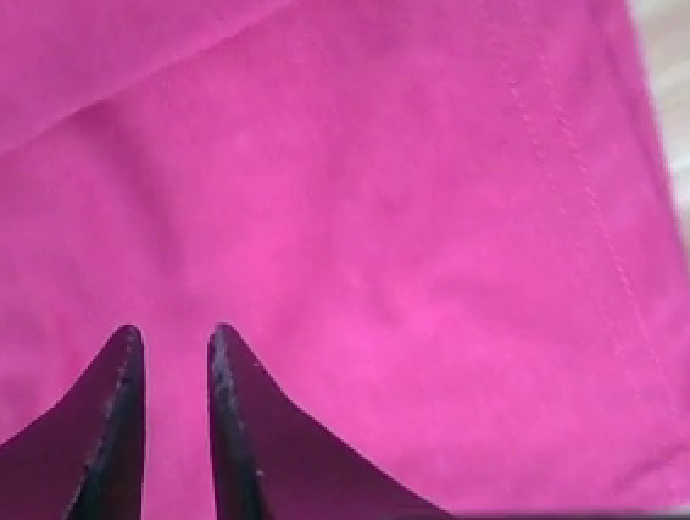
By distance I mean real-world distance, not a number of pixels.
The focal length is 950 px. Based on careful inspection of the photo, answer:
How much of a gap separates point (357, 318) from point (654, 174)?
0.239ft

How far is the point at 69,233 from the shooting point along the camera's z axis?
0.653ft

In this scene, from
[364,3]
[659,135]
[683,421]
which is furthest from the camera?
[683,421]

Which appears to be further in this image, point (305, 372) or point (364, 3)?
point (305, 372)

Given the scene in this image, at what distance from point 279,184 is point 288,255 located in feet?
0.056

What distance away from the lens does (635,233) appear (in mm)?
227

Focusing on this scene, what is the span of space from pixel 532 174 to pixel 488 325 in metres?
0.038

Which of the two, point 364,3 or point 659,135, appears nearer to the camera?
point 364,3

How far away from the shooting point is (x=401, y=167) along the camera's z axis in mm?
209

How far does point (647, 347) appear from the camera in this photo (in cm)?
24.2

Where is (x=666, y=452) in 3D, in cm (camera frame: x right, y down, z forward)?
(8.0, 4.9, 25.7)

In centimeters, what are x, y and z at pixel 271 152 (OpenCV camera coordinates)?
(-1.6, -2.3, 20.1)

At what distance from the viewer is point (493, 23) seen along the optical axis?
0.200 metres

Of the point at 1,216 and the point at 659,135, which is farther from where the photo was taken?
the point at 659,135

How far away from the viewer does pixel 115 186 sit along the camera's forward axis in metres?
0.197

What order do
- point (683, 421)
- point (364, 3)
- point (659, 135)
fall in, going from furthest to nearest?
point (683, 421) > point (659, 135) > point (364, 3)

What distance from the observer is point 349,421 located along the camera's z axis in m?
0.233

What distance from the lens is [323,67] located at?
0.196 metres

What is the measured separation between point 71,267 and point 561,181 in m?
0.110

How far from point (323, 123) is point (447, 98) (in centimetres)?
2.7

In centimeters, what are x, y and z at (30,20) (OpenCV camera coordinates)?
(-6.2, -4.7, 17.9)

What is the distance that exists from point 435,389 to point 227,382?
4.77 inches

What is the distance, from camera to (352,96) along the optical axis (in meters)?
0.200
